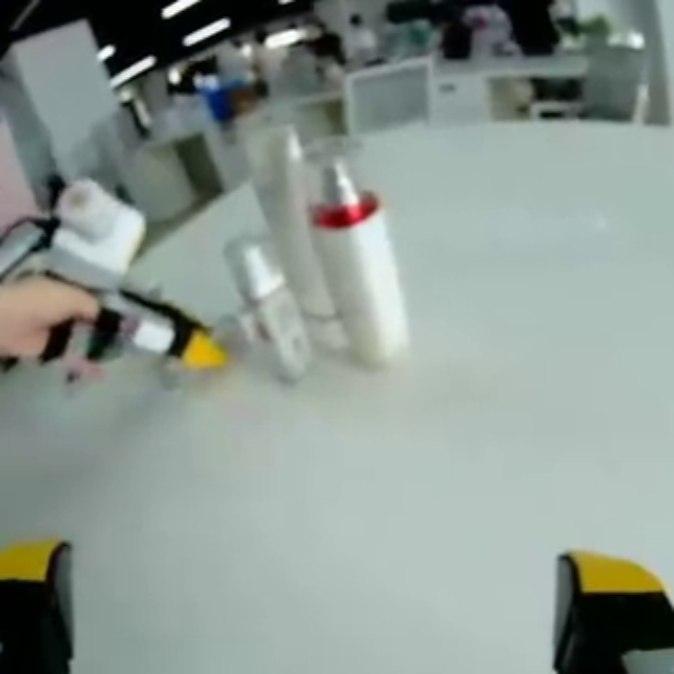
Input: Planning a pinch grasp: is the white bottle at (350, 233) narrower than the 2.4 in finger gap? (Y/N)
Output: Y
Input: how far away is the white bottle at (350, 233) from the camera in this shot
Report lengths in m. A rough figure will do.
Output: Roughly 0.27 m from the viewpoint.
